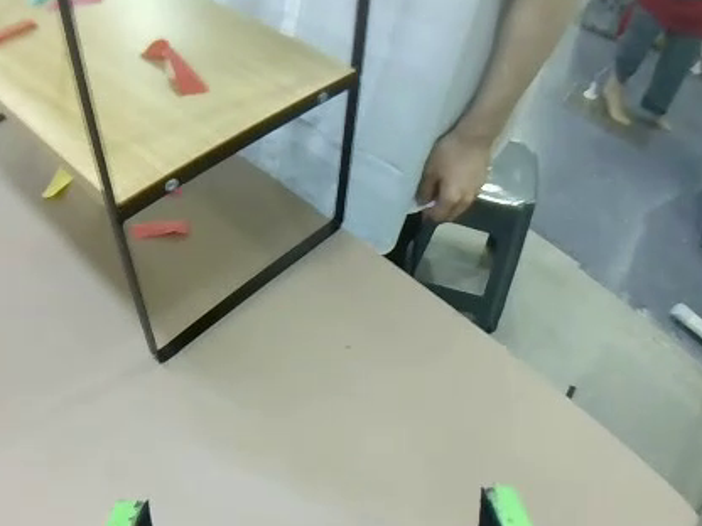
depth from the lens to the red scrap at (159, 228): 0.53m.
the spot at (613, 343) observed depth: 1.58m.
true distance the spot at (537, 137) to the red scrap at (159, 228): 1.91m.
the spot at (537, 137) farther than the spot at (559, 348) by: 0.62m.
